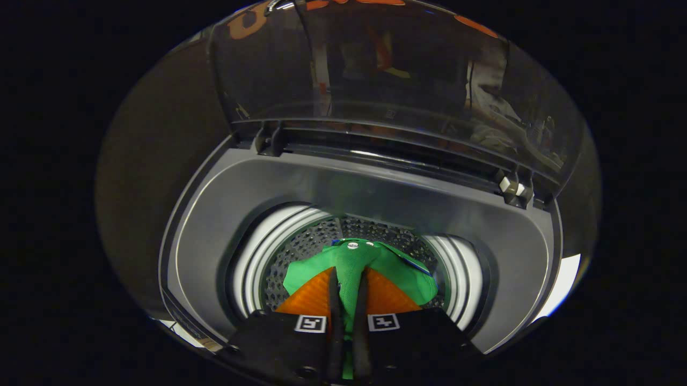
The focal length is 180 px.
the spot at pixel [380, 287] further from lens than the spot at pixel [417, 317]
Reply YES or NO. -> YES
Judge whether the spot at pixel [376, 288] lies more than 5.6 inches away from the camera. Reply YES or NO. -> NO
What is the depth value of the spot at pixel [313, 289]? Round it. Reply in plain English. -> Along the camera's viewing axis, the spot at pixel [313, 289] is 4 inches out.
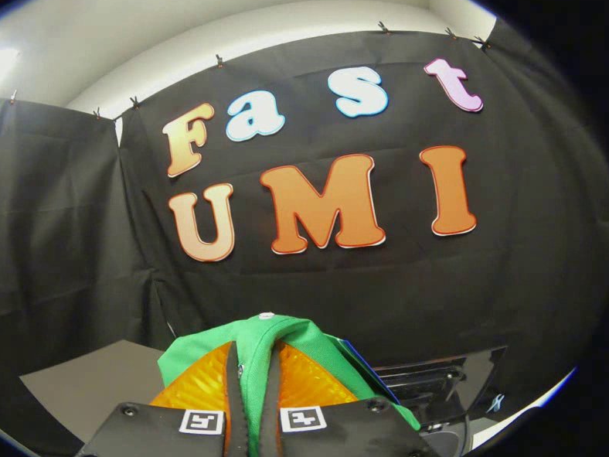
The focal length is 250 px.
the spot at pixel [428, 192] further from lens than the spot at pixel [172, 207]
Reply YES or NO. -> NO
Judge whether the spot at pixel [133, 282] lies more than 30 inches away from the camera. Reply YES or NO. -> YES
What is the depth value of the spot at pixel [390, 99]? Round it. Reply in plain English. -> Along the camera's viewing axis, the spot at pixel [390, 99] is 34 inches out.
